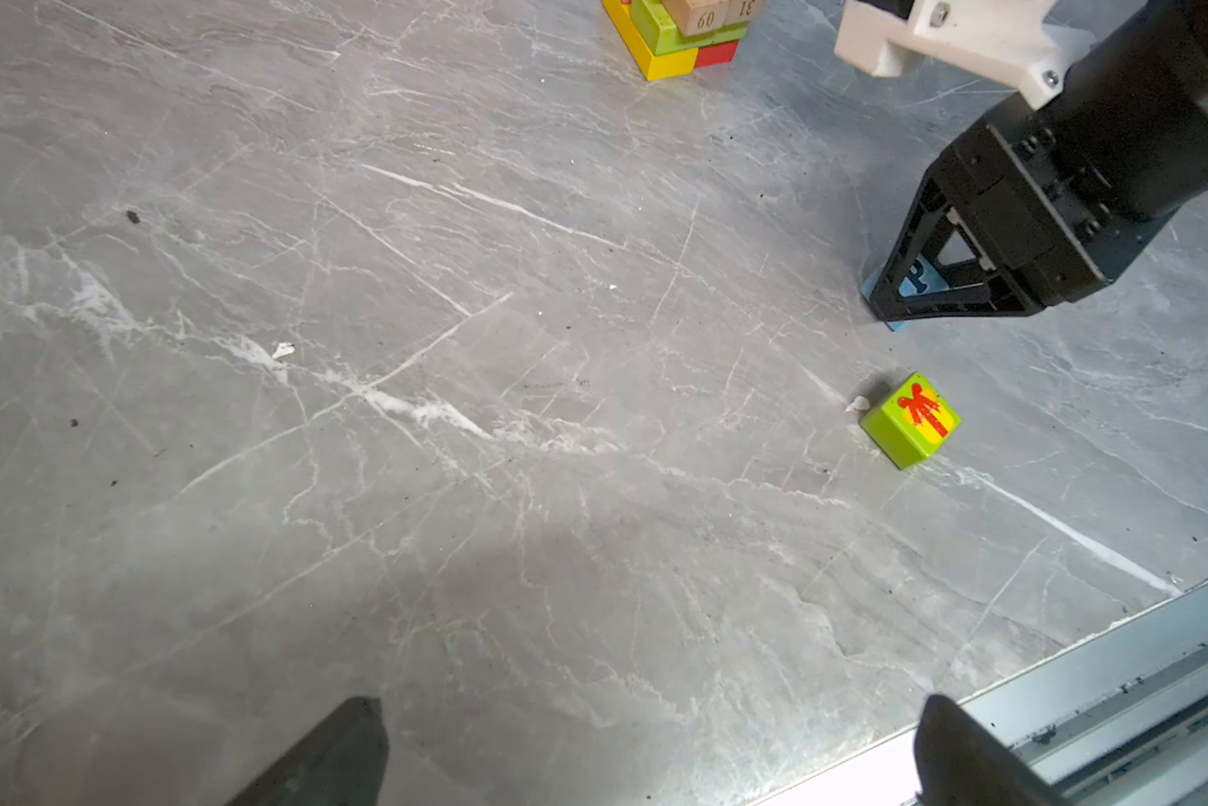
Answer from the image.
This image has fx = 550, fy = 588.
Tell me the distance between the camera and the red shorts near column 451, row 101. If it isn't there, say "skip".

skip

At which pixel can you see the table, and how far away, in centimeters? If it isn't there, say "skip".

column 394, row 357, 22.6 centimetres

How wide is the green cube, for grasping purposes? If it isn't there, say "skip".

3.4 centimetres

